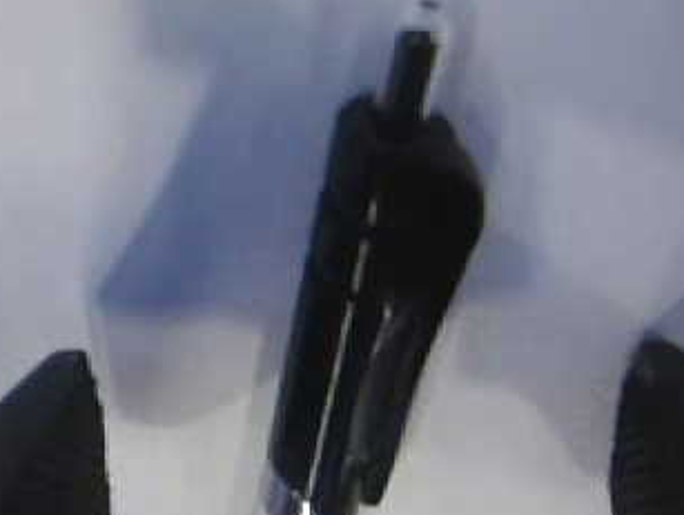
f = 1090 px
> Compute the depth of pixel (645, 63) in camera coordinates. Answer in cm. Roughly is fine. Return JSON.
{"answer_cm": 10}
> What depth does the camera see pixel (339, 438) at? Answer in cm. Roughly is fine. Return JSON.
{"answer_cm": 12}
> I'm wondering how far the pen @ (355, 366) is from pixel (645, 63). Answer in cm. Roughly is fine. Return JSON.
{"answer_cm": 4}
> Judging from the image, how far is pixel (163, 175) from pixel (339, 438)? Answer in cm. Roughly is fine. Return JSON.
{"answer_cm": 3}
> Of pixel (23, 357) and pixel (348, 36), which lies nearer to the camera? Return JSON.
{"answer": "pixel (348, 36)"}
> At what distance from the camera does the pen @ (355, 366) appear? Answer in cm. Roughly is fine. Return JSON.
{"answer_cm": 11}
